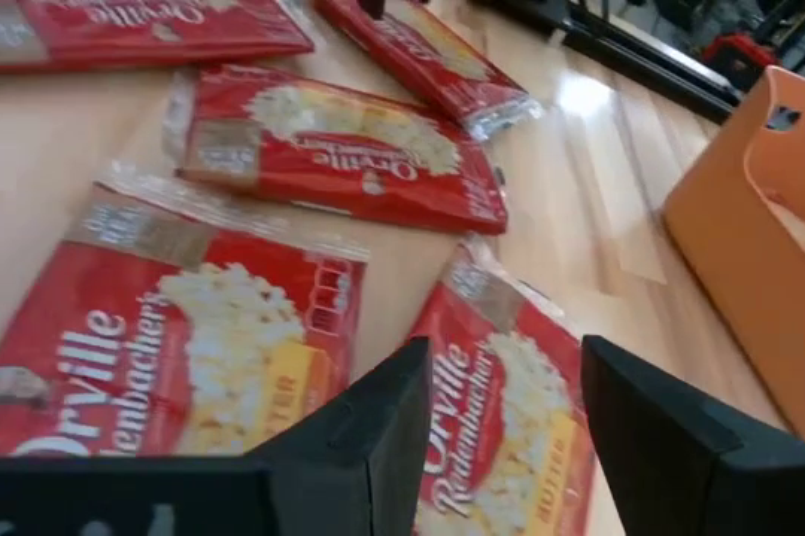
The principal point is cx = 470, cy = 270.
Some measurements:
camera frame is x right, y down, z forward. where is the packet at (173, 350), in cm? (-9.5, 2.6, 15.6)
